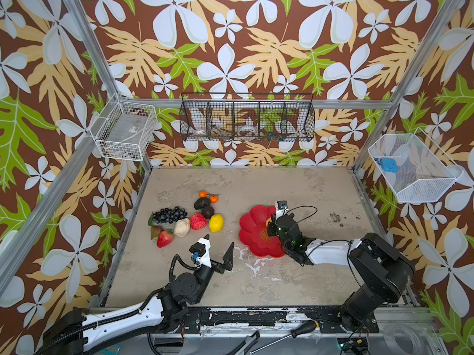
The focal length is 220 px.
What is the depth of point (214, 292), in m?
0.82
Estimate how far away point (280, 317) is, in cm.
76.6
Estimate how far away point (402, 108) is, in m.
0.94
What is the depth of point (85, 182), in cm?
76.2
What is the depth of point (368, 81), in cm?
89.4
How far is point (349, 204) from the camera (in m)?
1.07
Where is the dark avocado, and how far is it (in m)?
(199, 203), 1.010 m
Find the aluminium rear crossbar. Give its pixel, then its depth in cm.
(138, 102), 92.8 cm
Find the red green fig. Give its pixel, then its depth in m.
(155, 230), 0.934 m
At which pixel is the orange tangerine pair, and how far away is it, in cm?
(214, 198), 106.1 cm
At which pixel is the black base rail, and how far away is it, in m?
(327, 319), 0.759 m
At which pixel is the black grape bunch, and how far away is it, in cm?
(165, 215), 97.4 cm
